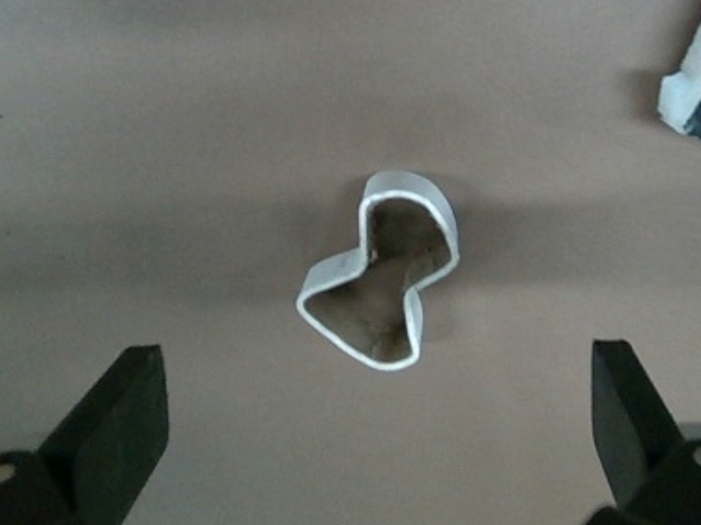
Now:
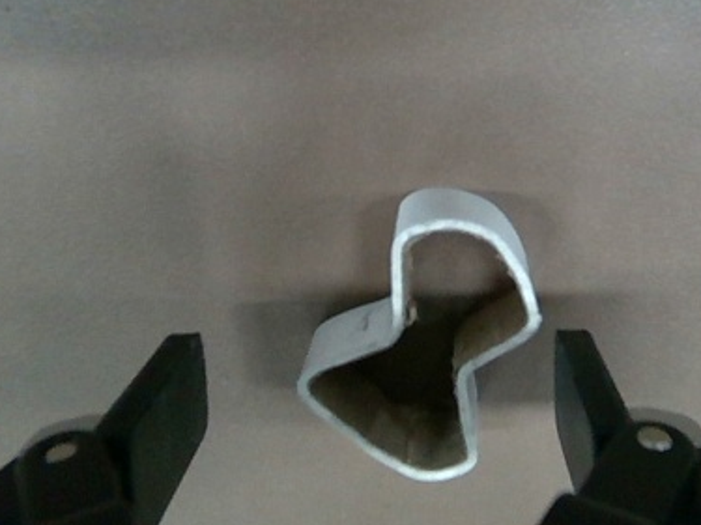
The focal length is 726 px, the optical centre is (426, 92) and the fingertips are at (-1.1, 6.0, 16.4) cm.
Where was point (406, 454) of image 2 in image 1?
[371, 353]
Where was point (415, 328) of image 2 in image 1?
[376, 264]
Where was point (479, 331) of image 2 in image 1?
[420, 267]
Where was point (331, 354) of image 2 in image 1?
[319, 282]
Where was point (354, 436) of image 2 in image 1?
[334, 339]
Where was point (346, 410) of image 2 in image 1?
[329, 321]
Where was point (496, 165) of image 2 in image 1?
[432, 153]
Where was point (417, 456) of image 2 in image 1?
[379, 354]
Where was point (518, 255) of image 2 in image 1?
[444, 211]
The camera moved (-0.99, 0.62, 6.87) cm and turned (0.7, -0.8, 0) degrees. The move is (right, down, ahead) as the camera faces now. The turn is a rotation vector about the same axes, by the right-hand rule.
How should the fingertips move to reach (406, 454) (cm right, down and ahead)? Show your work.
Match in image 1: (371, 353)
Lens distortion: small
With the camera's turn undone = (371, 353) rotated by (-0.7, 0.8, 0) degrees = (381, 363)
Shift in y = 363 - 454 = -91 px
Pixels from centre = 363 - 92 = 271 px
Depth = (focal length * move down - pixels from centre * move ahead) / shift = (726 * 0.62 - 271 * 6.87) / (-91) = (450.12 - 1861.77) / (-91) = -1411.65 / (-91) = 15.5 cm
Right of the camera = (x - centre x) * depth / focal length = (406 - 426) * 15.5 / 726 = -0.4 cm
Down from the camera = (y - centre y) * depth / focal length = (454 - 92) * 15.5 / 726 = 7.7 cm
From the fingertips = (right, down, depth) - fingertips = (-0.4, 7.7, 15.5) - (-1.1, 6.0, 16.4) = (0.7, 1.7, -0.9) cm
If I closed now, would that point be between the fingertips? maybe
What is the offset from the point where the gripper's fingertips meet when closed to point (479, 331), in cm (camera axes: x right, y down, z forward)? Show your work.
Match in image 1: (420, 267)
Lens distortion: small
With the camera's turn undone = (420, 267) rotated by (-0.7, 0.8, 0) degrees = (430, 276)
Shift in y = 276 - 331 = -55 px
Pixels from centre = 276 - 92 = 184 px
Depth = (focal length * move down - pixels from centre * move ahead) / shift = (726 * 0.62 - 184 * 6.87) / (-55) = (450.12 - 1264.08) / (-55) = -813.96 / (-55) = 14.8 cm
Right of the camera = (x - centre x) * depth / focal length = (479 - 426) * 14.8 / 726 = 1.1 cm
Down from the camera = (y - centre y) * depth / focal length = (331 - 92) * 14.8 / 726 = 4.9 cm
From the fingertips = (right, down, depth) - fingertips = (1.1, 4.9, 14.8) - (-1.1, 6.0, 16.4) = (2.2, -1.1, -1.6) cm
If I closed now, would that point be between the fingertips? maybe
